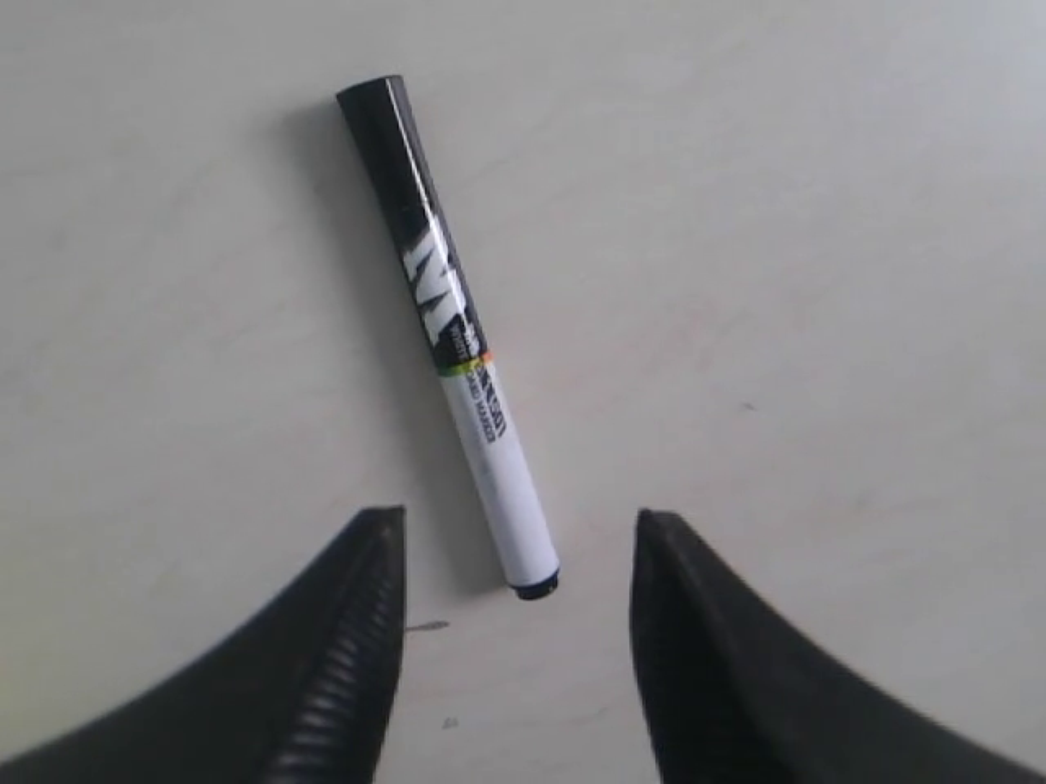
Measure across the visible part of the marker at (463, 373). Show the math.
Physical span ≈ 14.3 cm
Endpoints: (366, 81), (539, 597)
Span in pixels = √((539 - 366)² + (597 - 81)²) = 544 px
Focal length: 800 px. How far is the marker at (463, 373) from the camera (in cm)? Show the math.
Depth = focal length × physical span / span in pixels = 800 × 14.3 / 544 = 21.0 cm
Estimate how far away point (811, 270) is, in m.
0.240
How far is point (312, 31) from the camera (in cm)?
20.1
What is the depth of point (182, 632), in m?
0.221
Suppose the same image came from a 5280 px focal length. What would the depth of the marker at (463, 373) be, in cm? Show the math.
Depth = focal length × physical span / span in pixels = 5280 × 14.3 / 544 = 138.8 cm
